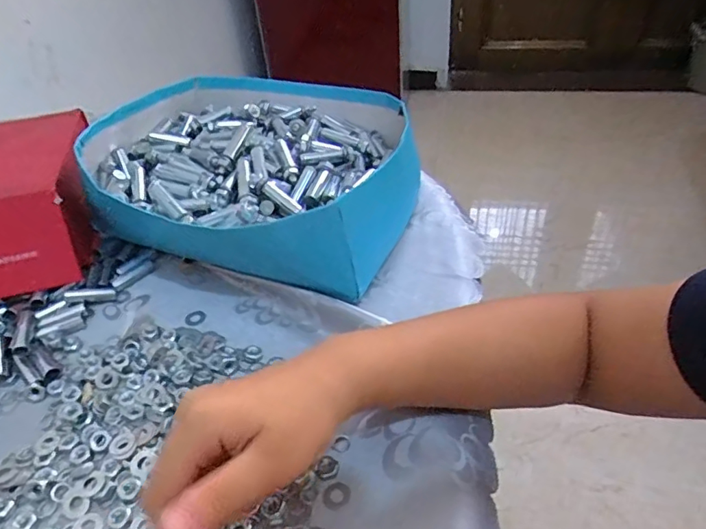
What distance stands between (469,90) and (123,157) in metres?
2.490

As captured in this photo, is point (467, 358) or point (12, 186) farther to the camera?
point (12, 186)

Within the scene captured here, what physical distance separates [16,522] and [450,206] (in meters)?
0.432

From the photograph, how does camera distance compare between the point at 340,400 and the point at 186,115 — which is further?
the point at 186,115

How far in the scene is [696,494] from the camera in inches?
41.81

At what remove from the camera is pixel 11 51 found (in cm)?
104.8

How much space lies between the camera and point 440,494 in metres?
0.306

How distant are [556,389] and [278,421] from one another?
0.207 m

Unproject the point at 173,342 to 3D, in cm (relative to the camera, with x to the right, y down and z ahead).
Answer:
(-14.0, 6.1, 40.3)

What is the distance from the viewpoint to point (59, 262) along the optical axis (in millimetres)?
436

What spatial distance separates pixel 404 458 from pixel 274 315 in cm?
16.2

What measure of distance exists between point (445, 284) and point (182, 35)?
65.33 inches

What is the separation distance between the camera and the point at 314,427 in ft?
0.848

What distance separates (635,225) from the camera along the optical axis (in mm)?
1647

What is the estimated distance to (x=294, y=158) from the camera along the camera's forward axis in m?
0.479

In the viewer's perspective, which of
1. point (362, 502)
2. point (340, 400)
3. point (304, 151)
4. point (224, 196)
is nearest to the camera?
point (340, 400)

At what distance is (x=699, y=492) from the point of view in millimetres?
1065

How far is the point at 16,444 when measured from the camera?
13.65 inches

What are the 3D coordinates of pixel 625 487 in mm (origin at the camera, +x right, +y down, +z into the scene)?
(566, 464, 1075)

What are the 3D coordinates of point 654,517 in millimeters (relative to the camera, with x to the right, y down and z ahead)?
(582, 489, 1000)

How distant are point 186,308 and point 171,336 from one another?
0.035 meters

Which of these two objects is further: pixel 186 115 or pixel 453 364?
pixel 186 115

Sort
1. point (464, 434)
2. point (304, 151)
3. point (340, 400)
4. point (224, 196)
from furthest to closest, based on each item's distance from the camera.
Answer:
point (304, 151), point (224, 196), point (464, 434), point (340, 400)
